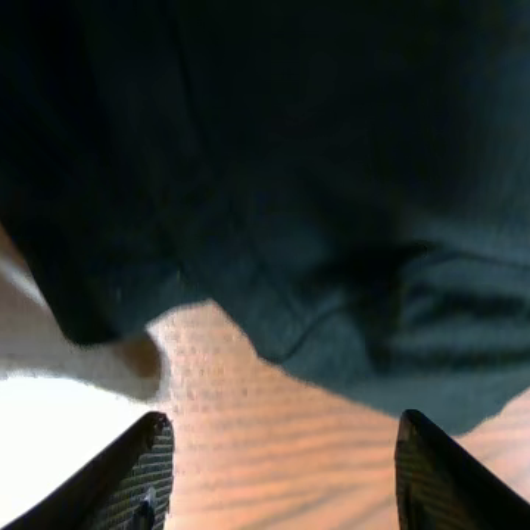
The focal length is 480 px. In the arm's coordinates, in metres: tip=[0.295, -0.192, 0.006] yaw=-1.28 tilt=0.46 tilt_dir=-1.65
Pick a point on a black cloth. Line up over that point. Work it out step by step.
Black cloth: at (429, 175)
Spot straight below the gripper: (238, 374)
Offset right in the image ≈ 0.034 m
Offset up in the image ≈ 0.047 m
Image right, in the arm's axes = (cos(yaw), sin(yaw)) = (cos(-1.28), sin(-1.28)) = (0.287, -0.958)
Image up, in the arm's axes = (-sin(yaw), cos(yaw)) = (0.958, 0.287)
Move = offset right * image right + offset up * image up = 0.034 * (0.287, -0.958) + 0.047 * (0.958, 0.287) = (0.055, -0.019) m
Target = tip + move = (0.295, -0.192) + (0.055, -0.019) = (0.350, -0.211) m
Distance to move = sqrt(0.055^2 + (-0.019)^2) = 0.058 m
Already lined up (within 0.02 m)? 0.058 >= 0.02, so no
